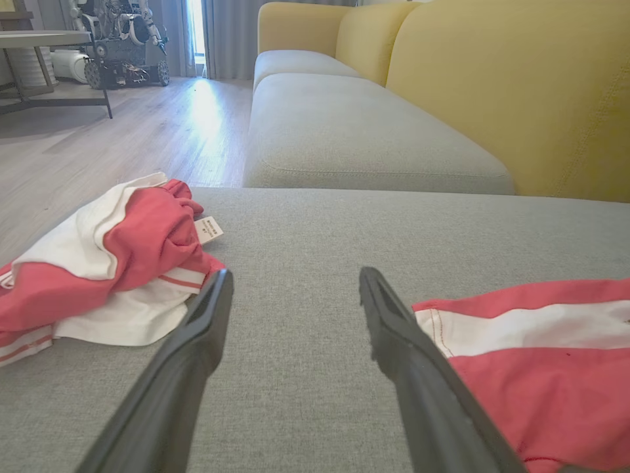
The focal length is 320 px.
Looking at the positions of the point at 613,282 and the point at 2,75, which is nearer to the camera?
the point at 613,282

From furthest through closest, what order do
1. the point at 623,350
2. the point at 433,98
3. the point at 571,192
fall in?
the point at 433,98
the point at 571,192
the point at 623,350

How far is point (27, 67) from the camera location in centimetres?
230.3

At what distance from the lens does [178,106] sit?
7.573ft

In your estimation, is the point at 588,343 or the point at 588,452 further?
the point at 588,343

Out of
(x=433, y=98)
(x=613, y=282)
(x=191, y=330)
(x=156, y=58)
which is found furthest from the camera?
(x=156, y=58)

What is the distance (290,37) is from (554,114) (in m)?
2.44

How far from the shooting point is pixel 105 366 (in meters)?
0.20

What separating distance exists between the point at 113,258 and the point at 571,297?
344 mm

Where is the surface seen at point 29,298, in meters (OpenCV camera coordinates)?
(-0.177, 0.038, 0.182)

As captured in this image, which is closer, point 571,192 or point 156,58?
point 571,192

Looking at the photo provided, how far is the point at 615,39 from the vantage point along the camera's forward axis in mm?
558

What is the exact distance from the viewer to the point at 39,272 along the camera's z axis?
19.9 cm

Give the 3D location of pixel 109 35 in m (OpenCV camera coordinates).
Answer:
(-1.843, -1.815, 2.770)

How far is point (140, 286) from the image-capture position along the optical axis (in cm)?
22.2

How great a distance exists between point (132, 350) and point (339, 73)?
1.72m

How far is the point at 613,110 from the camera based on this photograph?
57.9 centimetres

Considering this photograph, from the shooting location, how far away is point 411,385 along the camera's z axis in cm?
7.2

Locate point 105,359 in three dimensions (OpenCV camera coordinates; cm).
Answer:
(-13.9, 8.2, 20.0)

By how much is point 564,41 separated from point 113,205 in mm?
842

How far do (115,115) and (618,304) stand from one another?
245.8cm

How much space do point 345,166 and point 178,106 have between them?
2142 millimetres

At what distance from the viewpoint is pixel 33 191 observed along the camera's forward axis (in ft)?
3.66
